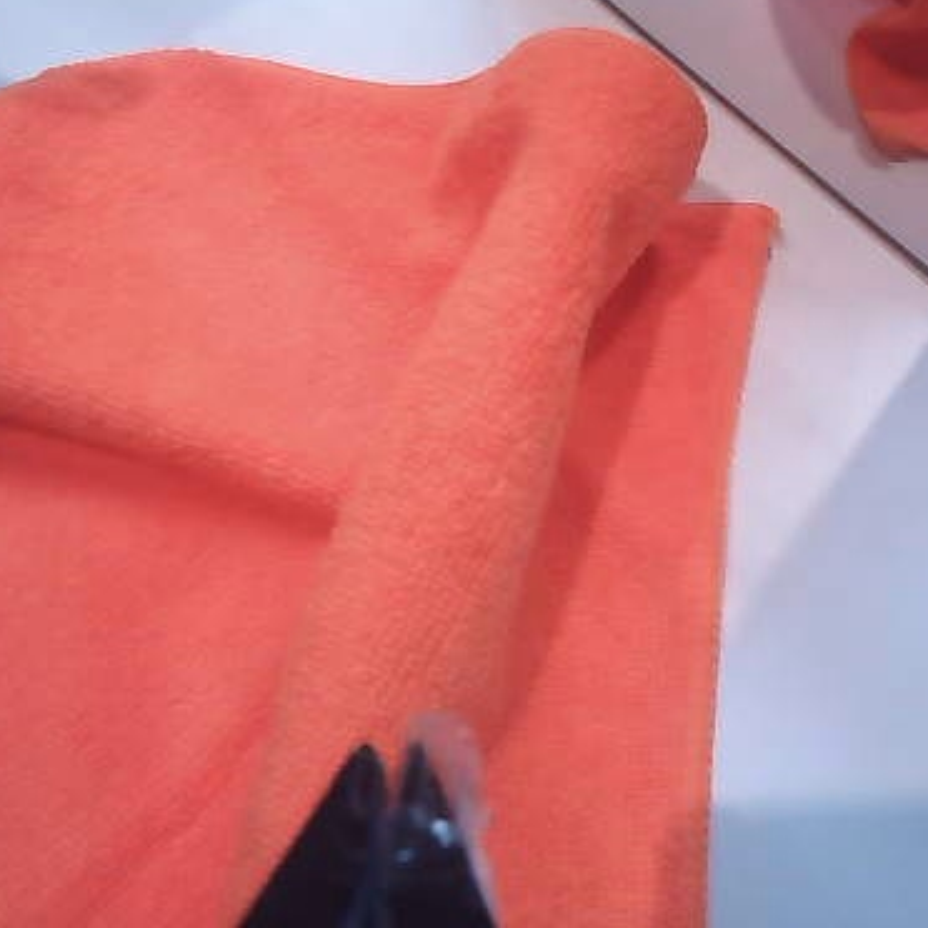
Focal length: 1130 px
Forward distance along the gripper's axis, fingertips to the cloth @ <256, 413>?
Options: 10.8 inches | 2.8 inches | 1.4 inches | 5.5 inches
5.5 inches
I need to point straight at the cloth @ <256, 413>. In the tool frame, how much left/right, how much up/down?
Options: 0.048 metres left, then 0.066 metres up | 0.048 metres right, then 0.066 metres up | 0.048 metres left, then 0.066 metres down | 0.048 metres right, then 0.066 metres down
0.048 metres left, then 0.066 metres down
